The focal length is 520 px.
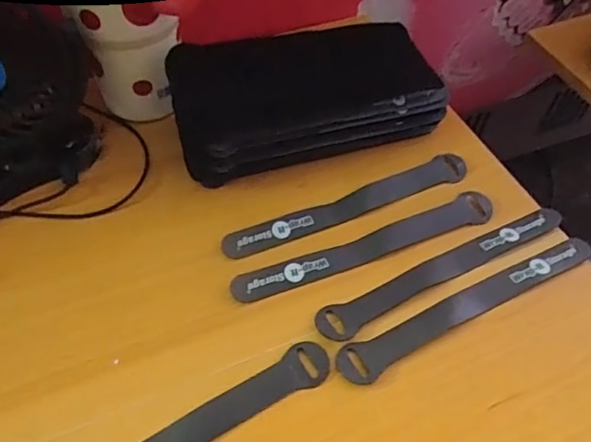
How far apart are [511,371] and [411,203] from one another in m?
0.134

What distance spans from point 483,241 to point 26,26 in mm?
327

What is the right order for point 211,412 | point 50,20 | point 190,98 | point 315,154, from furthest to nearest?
point 315,154 > point 190,98 > point 50,20 > point 211,412

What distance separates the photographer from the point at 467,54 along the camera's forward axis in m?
0.629

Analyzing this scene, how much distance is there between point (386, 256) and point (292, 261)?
6.4 cm

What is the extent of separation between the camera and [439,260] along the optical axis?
35.0cm

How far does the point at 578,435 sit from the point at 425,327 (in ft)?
0.325

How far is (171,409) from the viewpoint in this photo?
288 mm

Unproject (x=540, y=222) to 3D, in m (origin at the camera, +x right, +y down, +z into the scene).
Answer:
(0.176, 0.001, 0.371)

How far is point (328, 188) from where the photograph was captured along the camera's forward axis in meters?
0.391

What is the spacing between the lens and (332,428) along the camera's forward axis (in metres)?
0.286

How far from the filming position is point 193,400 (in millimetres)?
291

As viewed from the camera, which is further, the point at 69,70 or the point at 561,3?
the point at 561,3

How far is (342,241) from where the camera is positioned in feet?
1.178

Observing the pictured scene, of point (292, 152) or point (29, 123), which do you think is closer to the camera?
point (29, 123)

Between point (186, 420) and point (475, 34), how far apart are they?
0.534 meters

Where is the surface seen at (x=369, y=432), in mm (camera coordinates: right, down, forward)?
(41, 117, 285)

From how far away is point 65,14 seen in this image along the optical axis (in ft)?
1.076

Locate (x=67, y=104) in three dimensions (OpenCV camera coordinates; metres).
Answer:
(-0.154, -0.078, 0.349)

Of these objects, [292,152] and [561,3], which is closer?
[292,152]

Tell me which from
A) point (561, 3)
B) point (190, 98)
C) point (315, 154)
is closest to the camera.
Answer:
point (190, 98)

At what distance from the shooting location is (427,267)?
0.348 metres

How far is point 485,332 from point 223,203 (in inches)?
7.74
